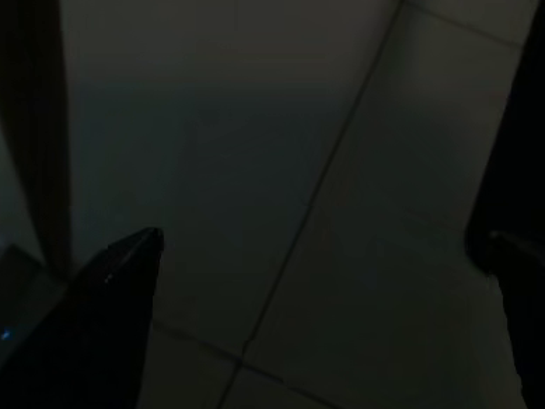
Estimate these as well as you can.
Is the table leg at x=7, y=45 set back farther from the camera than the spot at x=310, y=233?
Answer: No.
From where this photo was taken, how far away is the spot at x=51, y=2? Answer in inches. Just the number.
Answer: 11.7
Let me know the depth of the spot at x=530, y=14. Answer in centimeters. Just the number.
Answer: 86.3
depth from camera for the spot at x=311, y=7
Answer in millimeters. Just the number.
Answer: 863
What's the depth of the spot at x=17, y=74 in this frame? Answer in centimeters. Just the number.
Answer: 33.0
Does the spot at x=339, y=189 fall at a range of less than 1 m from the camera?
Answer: Yes.
